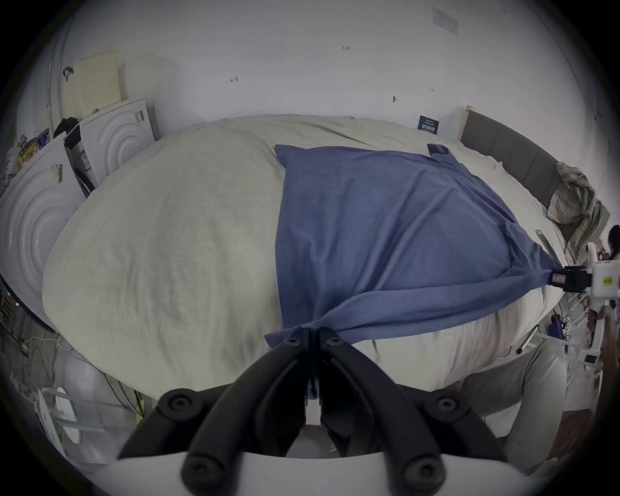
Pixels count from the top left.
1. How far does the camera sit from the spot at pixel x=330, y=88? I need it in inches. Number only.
31.9
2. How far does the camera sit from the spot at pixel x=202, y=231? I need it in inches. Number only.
8.7
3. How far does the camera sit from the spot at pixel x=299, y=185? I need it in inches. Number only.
11.2
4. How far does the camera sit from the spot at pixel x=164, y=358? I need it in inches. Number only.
4.8
